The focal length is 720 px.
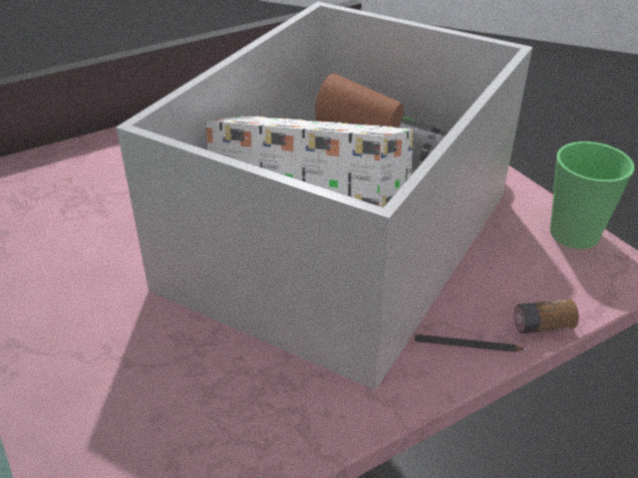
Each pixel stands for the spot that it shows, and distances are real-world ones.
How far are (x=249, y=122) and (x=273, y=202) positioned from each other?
17.6 centimetres

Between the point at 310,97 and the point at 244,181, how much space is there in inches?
15.95

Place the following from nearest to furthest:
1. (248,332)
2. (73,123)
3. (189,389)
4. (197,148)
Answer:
(197,148), (189,389), (248,332), (73,123)

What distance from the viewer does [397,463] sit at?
146.2cm

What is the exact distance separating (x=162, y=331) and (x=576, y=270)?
0.501 meters

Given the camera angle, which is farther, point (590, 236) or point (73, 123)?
point (73, 123)

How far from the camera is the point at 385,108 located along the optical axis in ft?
2.904

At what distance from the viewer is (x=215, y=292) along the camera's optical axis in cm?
78.3

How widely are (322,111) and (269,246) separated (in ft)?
0.915

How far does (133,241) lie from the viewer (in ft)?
3.032

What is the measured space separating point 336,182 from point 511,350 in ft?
0.856

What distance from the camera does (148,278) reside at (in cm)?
83.7

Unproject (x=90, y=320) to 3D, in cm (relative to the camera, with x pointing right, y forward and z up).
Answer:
(-25.9, 81.2, -9.2)

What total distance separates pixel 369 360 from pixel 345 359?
0.030m

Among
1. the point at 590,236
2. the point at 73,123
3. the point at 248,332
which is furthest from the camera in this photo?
the point at 73,123

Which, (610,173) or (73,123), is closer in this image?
(610,173)

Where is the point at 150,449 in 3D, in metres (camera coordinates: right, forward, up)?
(-0.159, 0.678, -0.199)

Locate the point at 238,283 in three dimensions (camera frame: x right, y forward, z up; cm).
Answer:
(-8.4, 75.3, -4.6)

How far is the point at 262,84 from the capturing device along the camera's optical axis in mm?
909

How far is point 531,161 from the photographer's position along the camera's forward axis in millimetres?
2362

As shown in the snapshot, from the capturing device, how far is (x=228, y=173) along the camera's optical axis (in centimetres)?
66.8

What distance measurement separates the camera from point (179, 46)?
114.0 centimetres
